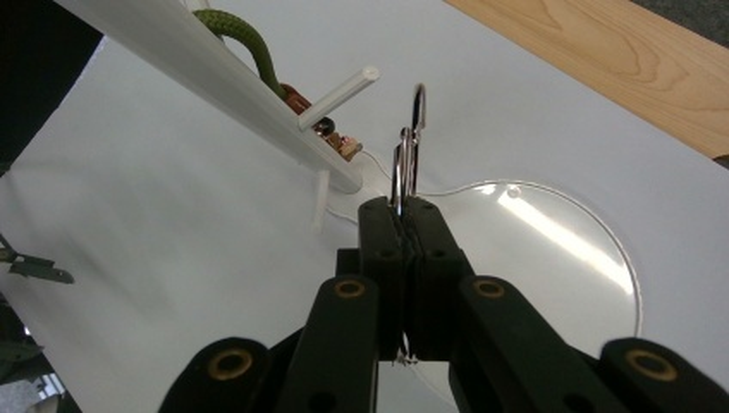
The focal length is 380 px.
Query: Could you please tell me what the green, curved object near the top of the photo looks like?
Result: It looks like a thick green braided cord or rope.
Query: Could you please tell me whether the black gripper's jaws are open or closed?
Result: Closed together
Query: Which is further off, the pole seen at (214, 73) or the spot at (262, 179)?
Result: spot at (262, 179)
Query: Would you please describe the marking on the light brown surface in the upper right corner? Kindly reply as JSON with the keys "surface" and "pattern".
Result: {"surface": "light brown, wood-look surface", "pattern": "wood grain"}
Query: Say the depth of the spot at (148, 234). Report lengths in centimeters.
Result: 36.1
